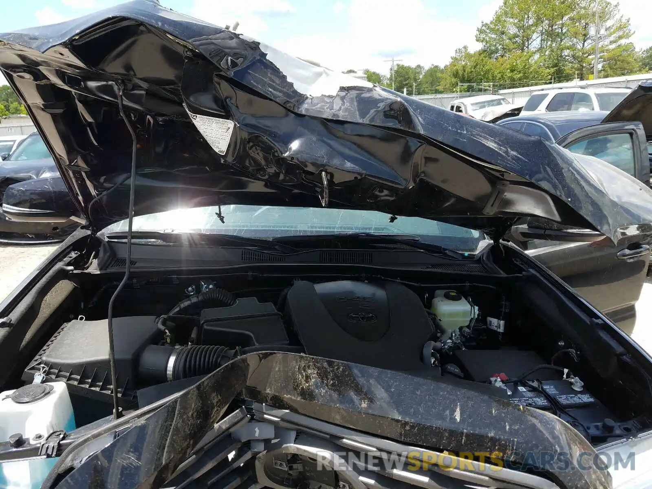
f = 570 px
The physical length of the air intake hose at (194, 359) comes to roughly 0.40 m.
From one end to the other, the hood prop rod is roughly 0.73 m.
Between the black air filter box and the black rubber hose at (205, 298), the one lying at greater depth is the black rubber hose.
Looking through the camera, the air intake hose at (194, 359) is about 1.37 m away.
